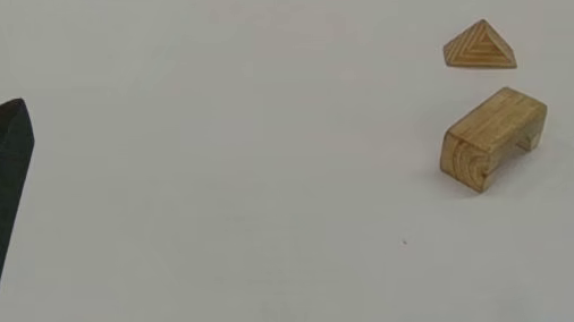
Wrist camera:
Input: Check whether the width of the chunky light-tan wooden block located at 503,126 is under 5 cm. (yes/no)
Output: Yes.
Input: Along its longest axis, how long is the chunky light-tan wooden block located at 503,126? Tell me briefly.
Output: Estimated 6.6 cm.
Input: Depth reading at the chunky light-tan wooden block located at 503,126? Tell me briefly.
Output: About 40.5 cm.
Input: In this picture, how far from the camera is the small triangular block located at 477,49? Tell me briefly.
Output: 50.2 cm, roughly.
